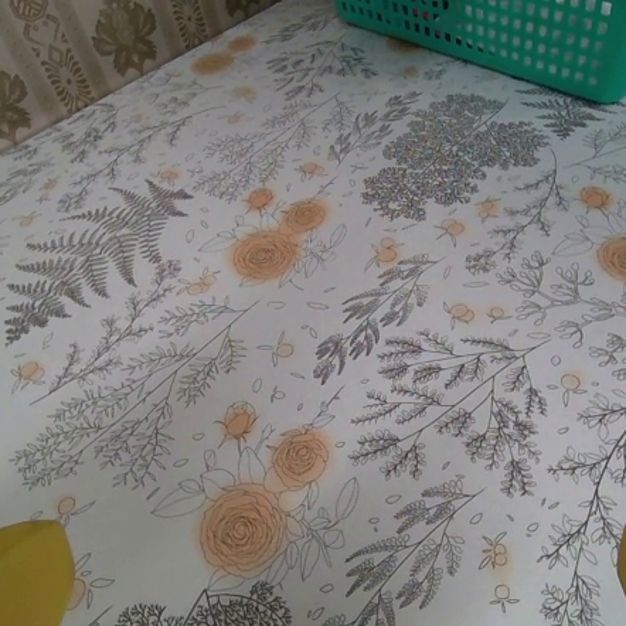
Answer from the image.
- alignment offset from the gripper's centerline to the teal basket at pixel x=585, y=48: 17.7 centimeters to the right and 8.9 centimeters up
- the teal basket approach depth from fingertips: 37.2 centimeters
